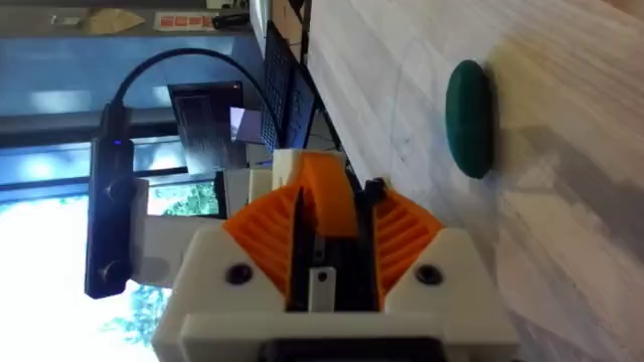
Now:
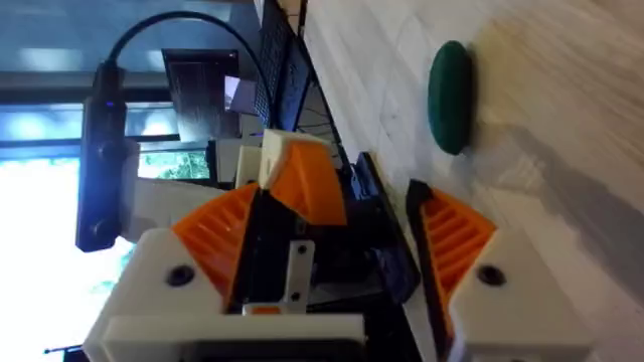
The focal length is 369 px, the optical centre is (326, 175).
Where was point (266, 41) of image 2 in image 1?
[269, 71]
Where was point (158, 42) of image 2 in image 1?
[163, 78]
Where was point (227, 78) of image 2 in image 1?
[233, 109]
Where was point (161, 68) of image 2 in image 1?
[167, 103]
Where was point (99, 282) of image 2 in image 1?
[109, 320]
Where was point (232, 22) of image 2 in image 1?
[235, 55]
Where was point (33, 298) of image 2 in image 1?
[44, 340]
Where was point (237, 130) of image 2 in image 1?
[244, 160]
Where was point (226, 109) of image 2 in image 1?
[233, 139]
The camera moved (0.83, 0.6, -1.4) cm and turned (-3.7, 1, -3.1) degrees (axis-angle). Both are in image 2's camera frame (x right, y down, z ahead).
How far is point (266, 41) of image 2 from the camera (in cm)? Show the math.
In image 1: (269, 71)
Lens distortion: small
Without the rotation = (269, 71) rotated by (3.7, -1, 3.1) degrees = (268, 41)
Shift in x = 268 − 266 = 2 px, too small to triangulate
Depth by eye ≈ 105.4 cm
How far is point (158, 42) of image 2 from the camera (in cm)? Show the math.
In image 1: (163, 78)
Lens distortion: small
Without the rotation = (163, 78) rotated by (3.7, -1, 3.1) degrees = (158, 42)
Shift in x = 158 − 158 = 0 px, too small to triangulate
Depth by eye ≈ 273.6 cm
